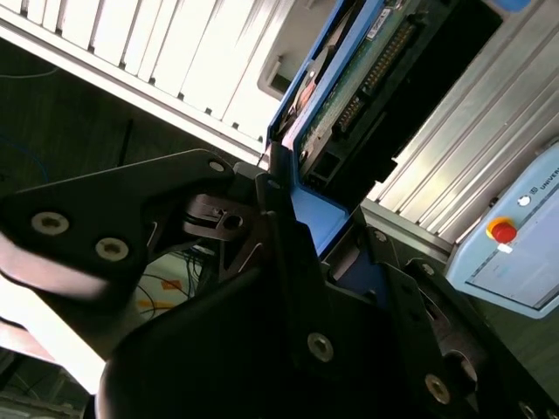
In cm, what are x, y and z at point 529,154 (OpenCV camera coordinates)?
(35.2, -7.4, 47.9)

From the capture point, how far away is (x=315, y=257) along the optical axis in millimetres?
92

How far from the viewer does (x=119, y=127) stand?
1313 millimetres

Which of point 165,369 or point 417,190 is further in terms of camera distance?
point 417,190

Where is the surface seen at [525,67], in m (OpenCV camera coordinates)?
(0.304, -0.173, 0.422)

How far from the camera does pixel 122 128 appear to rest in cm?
131.5

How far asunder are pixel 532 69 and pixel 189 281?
54.89 inches

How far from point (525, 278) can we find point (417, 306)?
0.584 meters

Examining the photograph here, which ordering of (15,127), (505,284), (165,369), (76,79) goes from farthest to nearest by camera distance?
1. (15,127)
2. (76,79)
3. (505,284)
4. (165,369)

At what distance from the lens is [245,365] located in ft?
0.206

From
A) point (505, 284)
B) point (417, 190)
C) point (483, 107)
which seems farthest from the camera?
point (505, 284)

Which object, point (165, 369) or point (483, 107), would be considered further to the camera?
point (483, 107)

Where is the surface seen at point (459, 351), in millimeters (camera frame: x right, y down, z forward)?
(53, 42, 100)

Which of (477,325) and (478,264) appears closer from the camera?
(477,325)

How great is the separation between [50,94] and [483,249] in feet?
4.757

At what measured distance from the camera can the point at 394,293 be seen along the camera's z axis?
0.306 feet

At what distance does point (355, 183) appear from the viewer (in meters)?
0.129

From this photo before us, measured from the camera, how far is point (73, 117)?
1.299 m

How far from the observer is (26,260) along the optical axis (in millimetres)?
63

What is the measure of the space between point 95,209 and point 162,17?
0.409 m

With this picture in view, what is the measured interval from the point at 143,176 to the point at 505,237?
0.526 m

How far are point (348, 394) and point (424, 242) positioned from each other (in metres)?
0.544

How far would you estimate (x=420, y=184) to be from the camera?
508 mm
